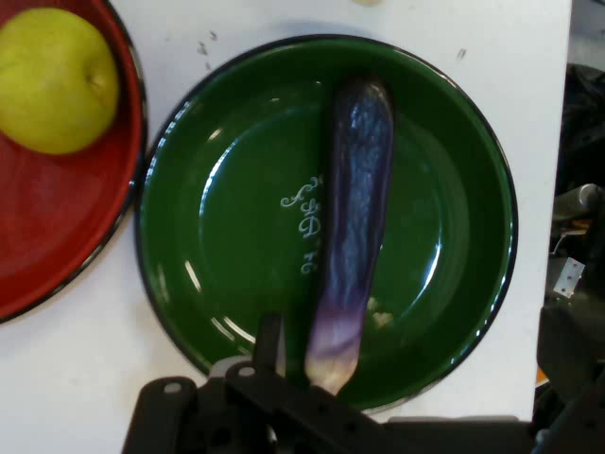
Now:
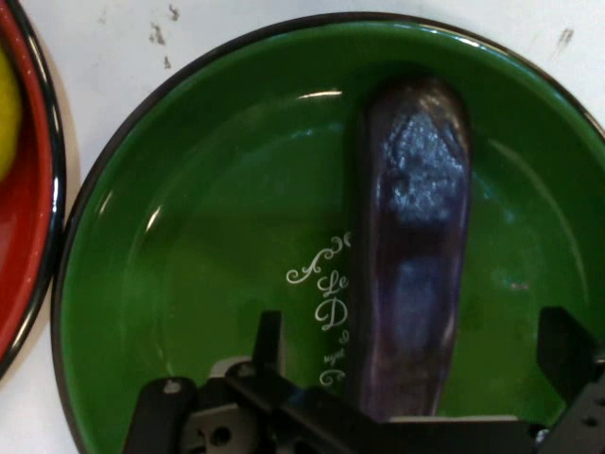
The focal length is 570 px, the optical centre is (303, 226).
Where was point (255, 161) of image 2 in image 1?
[263, 127]
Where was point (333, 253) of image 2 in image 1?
[311, 187]
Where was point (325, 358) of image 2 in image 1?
[305, 255]
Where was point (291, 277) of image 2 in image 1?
[284, 202]
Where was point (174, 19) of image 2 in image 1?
[213, 39]
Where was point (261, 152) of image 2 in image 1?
[267, 122]
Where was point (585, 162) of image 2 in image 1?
[467, 128]
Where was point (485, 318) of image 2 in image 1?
[409, 231]
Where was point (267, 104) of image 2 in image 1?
[271, 91]
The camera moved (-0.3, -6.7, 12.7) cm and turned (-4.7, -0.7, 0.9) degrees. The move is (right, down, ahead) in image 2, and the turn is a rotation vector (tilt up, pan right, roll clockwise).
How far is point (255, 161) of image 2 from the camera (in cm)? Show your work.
In image 1: (263, 127)
Lens distortion: small
Without the rotation = (263, 127) rotated by (4.7, 0.7, -0.9) degrees = (267, 79)
Disparity in y = 79 - 161 = -82 px
Pixels from centre = 79 - 226 = -147 px
Depth = (focal length · move down - pixels from centre · move ahead) / disparity = (570 · (-6.7) - (-147) · 12.7) / (-82) = (-3819 - (-1866.9)) / (-82) = -1952.1 / (-82) = 23.8 cm
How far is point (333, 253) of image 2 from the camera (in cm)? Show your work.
In image 1: (311, 187)
Lens distortion: small
Without the rotation = (311, 187) rotated by (4.7, 0.7, -0.9) degrees = (317, 139)
Disparity in y = 139 - 253 = -114 px
Pixels from centre = 139 - 226 = -87 px
Depth = (focal length · move down - pixels from centre · move ahead) / disparity = (570 · (-6.7) - (-87) · 12.7) / (-114) = (-3819 - (-1104.9)) / (-114) = -2714.1 / (-114) = 23.8 cm
